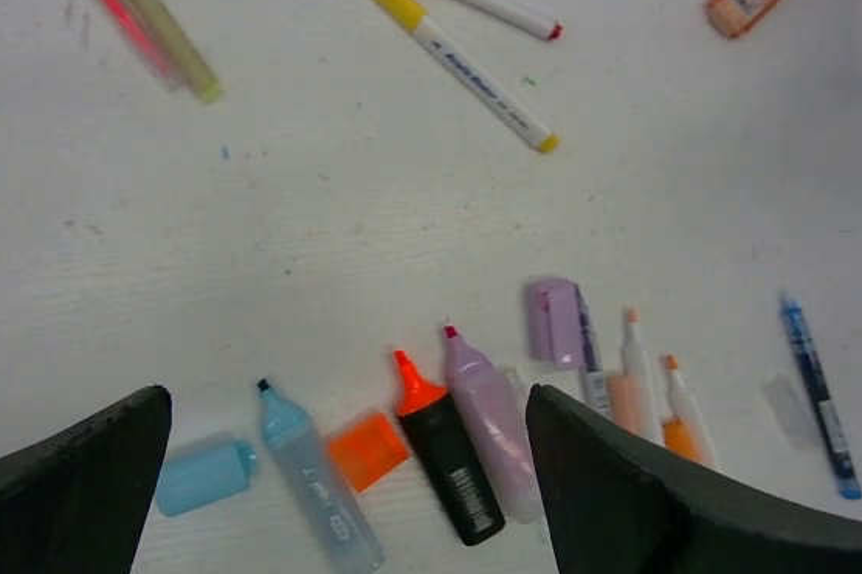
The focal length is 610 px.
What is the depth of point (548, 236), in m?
0.31
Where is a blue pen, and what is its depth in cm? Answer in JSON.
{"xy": [805, 354], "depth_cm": 33.1}
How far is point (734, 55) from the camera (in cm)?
33.6
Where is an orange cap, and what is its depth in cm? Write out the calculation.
Pixel: (368, 447)
Endpoints: (340, 468), (394, 432)
Span in pixels = sqrt((394 - 340)**2 + (468 - 432)**2) = 65 px
Actual span ~ 3.0 cm
Distance from the camera = focal length * actual span / span in pixels = 610 * 3.0 / 65 = 28.2 cm
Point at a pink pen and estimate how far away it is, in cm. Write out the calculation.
Pixel: (484, 396)
Endpoints: (455, 329), (540, 519)
Span in pixels = sqrt((540 - 455)**2 + (519 - 329)**2) = 208 px
Actual span ~ 10.1 cm
Distance from the camera = focal length * actual span / span in pixels = 610 * 10.1 / 208 = 29.6 cm
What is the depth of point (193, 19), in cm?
28.6
